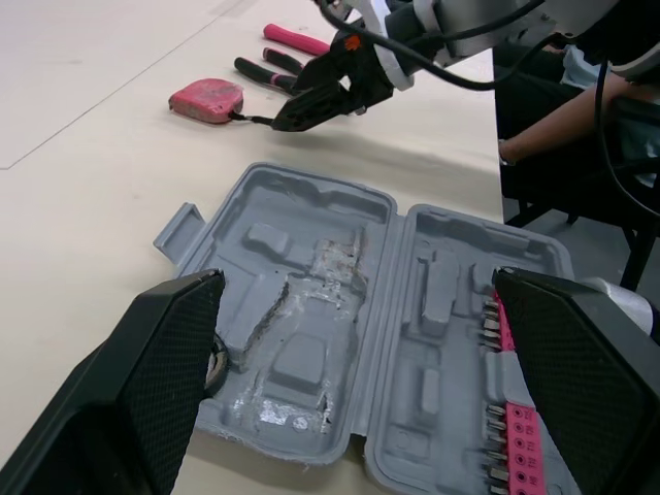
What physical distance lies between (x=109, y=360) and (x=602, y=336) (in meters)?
0.08

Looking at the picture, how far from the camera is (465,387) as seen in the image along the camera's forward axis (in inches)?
8.89

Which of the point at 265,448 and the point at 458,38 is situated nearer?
the point at 265,448

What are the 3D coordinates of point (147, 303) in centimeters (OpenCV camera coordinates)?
(-3.3, 1.0, 7.3)

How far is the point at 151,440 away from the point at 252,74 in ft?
1.49

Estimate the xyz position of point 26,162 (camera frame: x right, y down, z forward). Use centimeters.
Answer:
(-25.0, -7.1, 33.2)

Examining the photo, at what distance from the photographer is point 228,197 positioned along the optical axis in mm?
284

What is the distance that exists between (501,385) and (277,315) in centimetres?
13.4

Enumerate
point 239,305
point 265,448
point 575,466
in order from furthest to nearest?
1. point 239,305
2. point 265,448
3. point 575,466

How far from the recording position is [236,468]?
19.1cm

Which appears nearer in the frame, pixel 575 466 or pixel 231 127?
pixel 575 466

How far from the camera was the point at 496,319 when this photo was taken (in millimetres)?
254

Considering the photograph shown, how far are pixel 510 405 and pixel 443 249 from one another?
114 mm

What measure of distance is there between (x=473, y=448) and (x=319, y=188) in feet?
0.65

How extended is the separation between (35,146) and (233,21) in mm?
350

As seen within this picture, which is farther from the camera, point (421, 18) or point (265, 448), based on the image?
point (421, 18)

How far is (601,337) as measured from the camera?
0.06 metres

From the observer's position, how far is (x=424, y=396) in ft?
0.71

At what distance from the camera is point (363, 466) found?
7.78 inches

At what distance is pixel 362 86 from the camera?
329 millimetres

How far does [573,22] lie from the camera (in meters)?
0.26

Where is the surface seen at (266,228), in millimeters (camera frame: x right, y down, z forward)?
(-43, -13, 278)

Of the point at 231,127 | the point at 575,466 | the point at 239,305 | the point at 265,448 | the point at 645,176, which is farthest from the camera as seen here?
the point at 645,176
